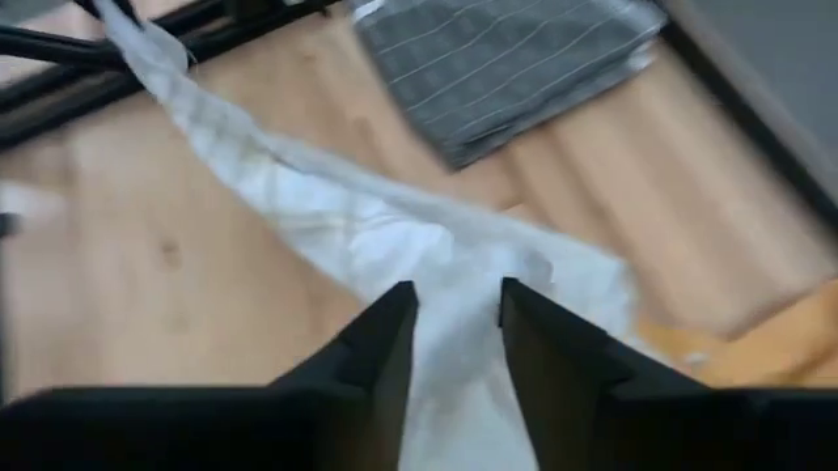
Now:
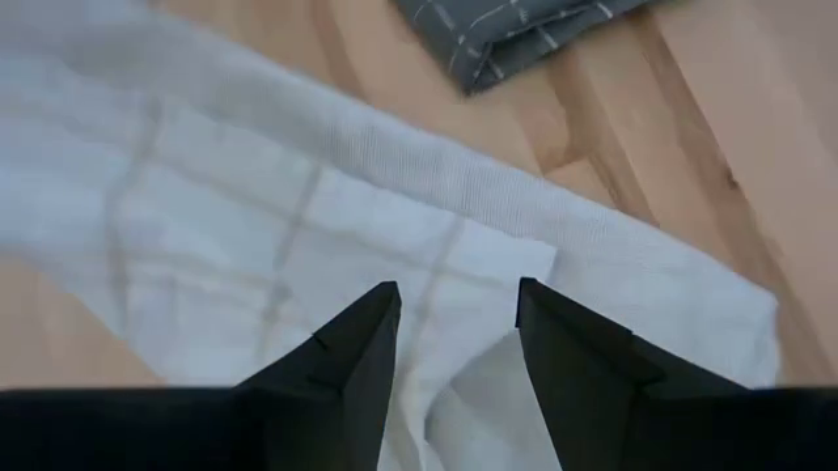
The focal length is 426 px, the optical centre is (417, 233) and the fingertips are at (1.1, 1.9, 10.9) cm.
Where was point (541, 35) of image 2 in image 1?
[491, 138]
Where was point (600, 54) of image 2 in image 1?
[525, 146]
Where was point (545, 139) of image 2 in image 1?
[499, 193]
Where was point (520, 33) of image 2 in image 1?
[479, 138]
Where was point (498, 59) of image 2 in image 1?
[468, 152]
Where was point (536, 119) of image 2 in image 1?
[492, 182]
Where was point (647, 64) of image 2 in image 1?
[551, 150]
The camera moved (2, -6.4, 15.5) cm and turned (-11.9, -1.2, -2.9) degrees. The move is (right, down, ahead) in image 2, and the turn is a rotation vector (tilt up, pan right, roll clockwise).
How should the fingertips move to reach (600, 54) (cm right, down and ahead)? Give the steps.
Same point in image 1: (525, 146)
Lens distortion: small
With the camera's turn undone = (525, 146) rotated by (11.9, 1.2, 2.9) degrees = (549, 54)
Disparity in x = 549 - 600 = -51 px
Pixels from centre = 549 - 417 = 132 px
Depth = (focal length * move right - pixels from centre * move ahead) / disparity = (426 * 2 - 132 * 15.5) / (-51) = (852 - 2046) / (-51) = -1194 / (-51) = 23.4 cm
Right of the camera: about 10.2 cm
Down from the camera: about -10.0 cm
Offset = (right, down, depth) - fingertips = (10.2, -10.0, 23.4) - (1.1, 1.9, 10.9) = (9.1, -11.9, 12.5) cm
Would the fingertips close on that exact spot? no
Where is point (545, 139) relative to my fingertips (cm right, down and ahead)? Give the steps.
Same point in image 1: (499, 193)
Lens distortion: small
With the camera's turn undone = (499, 193) rotated by (11.9, 1.2, 2.9) degrees = (516, 105)
Disparity in y = 105 - 139 = -34 px
Pixels from centre = 105 - 233 = -128 px
Depth = (focal length * move down - pixels from centre * move ahead) / disparity = (426 * (-6.4) - (-128) * 15.5) / (-34) = (-2726.4 - (-1984)) / (-34) = -742.4 / (-34) = 21.8 cm
Right of the camera = (x - centre x) * depth / focal length = (545 - 417) * 21.8 / 426 = 6.6 cm
Down from the camera = (y - centre y) * depth / focal length = (139 - 233) * 21.8 / 426 = -4.8 cm
Offset = (right, down, depth) - fingertips = (6.6, -4.8, 21.8) - (1.1, 1.9, 10.9) = (5.5, -6.7, 10.9) cm
Would the fingertips close on that exact spot? no
